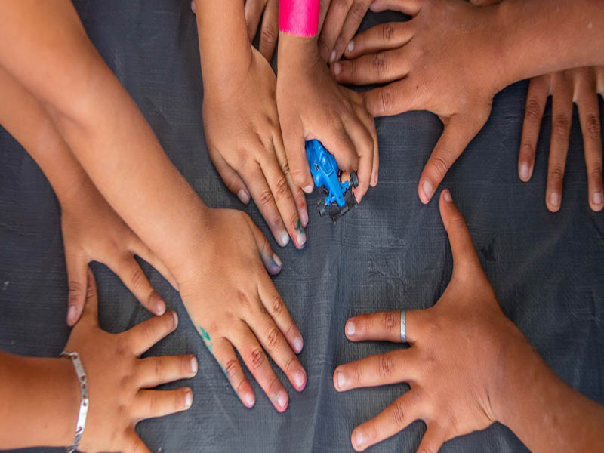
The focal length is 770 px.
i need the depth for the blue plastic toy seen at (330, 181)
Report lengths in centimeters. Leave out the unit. 49.1
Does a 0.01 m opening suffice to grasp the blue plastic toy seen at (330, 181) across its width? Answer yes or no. no
